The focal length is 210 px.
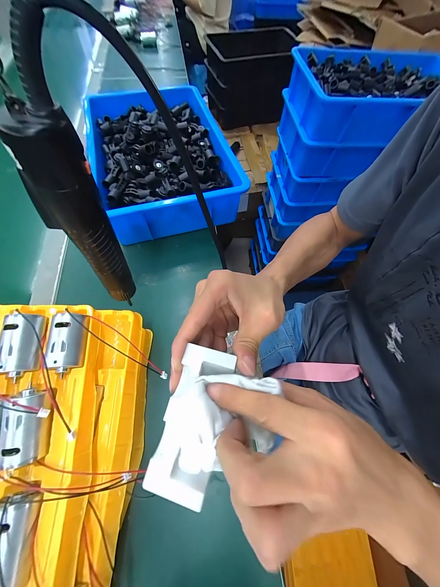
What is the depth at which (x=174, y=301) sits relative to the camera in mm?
369

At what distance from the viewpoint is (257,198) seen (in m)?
0.978

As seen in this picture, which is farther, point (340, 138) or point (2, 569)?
point (340, 138)

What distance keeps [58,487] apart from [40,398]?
0.078m

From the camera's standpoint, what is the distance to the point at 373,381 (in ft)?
1.070

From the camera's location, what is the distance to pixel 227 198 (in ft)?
1.245

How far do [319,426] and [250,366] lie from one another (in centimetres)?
5.1

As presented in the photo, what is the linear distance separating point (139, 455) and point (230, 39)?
148.0cm

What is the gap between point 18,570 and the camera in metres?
0.167

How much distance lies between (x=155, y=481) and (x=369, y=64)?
2.912ft

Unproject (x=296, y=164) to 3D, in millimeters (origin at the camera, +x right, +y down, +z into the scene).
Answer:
(199, -335, 547)

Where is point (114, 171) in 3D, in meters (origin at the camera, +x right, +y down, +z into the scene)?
(-0.204, -0.237, 0.408)

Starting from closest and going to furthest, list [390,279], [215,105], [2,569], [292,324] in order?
[2,569] < [390,279] < [292,324] < [215,105]

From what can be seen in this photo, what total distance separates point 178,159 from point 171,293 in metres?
0.267

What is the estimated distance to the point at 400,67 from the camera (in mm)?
564

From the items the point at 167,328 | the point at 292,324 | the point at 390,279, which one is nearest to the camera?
the point at 390,279

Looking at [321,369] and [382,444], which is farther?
[321,369]

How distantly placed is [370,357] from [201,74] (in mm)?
2275

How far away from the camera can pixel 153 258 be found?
16.16 inches

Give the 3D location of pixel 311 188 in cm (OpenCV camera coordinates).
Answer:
(25.9, -29.7, 59.5)

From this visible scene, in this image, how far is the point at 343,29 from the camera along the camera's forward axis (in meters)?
0.881

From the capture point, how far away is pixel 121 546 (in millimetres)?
227

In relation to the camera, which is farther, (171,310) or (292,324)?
(292,324)
